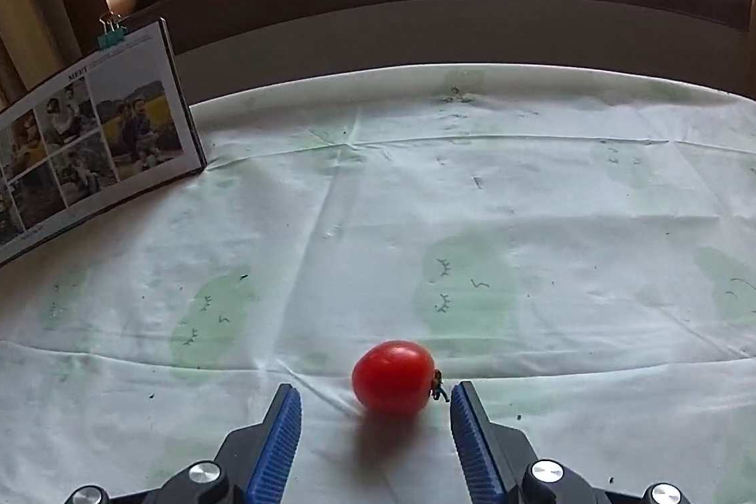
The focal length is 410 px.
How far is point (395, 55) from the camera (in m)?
0.584
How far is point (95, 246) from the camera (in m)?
0.277
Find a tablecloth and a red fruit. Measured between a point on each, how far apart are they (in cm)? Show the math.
Tablecloth: pixel (514, 181), depth ≈ 23.3 cm
Red fruit: pixel (393, 377), depth ≈ 13.3 cm
Gap across the image ≈ 12.1 cm
Depth gap = 23.3 − 13.3 = 10.0 cm
Distance = √(gap across the image² + depth gap²) = √(12.1² + 10.0²) = 15.7 cm
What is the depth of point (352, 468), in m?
0.135
